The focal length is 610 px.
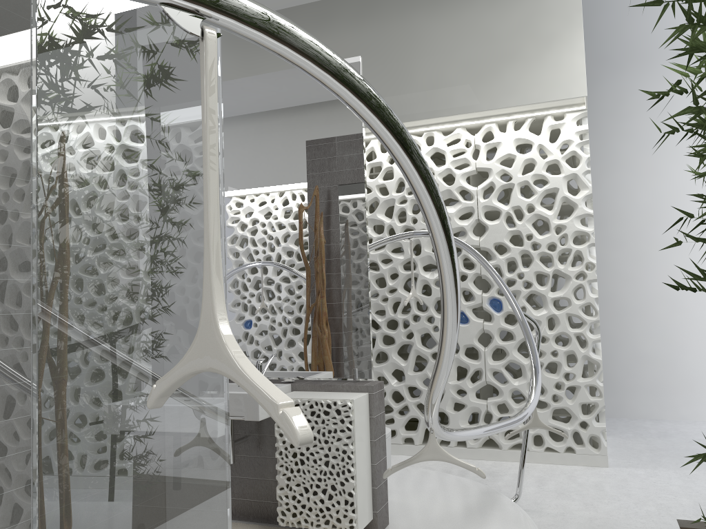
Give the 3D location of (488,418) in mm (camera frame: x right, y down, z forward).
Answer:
(1365, 1552, 6158)

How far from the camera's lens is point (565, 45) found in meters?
5.11

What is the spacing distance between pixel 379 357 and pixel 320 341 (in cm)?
282

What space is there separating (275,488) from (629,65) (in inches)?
256

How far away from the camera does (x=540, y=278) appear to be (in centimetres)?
658

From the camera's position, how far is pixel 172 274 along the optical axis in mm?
1877

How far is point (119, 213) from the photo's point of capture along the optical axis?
1678 millimetres

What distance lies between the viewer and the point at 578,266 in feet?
17.7

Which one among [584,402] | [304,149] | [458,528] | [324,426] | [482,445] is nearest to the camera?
[324,426]

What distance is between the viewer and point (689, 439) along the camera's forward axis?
20.1 ft

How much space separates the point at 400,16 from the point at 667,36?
3.69 meters

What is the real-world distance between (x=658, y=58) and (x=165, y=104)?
7129 millimetres

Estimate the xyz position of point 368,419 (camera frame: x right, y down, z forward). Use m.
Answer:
(0.09, 0.88, 3.50)

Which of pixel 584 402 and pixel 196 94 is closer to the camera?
pixel 196 94

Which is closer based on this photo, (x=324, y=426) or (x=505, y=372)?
(x=324, y=426)

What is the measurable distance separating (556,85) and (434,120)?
1.15 metres

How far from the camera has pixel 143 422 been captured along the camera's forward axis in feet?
5.64

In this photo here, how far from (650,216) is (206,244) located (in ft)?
24.3

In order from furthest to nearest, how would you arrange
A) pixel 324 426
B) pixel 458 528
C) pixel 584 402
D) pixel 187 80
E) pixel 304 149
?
pixel 584 402 → pixel 304 149 → pixel 458 528 → pixel 324 426 → pixel 187 80

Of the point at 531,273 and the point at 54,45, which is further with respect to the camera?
the point at 531,273

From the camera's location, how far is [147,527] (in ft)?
5.62

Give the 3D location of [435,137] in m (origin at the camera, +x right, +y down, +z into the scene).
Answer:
(0.79, -1.23, 5.89)

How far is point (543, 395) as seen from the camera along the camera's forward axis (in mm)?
5462
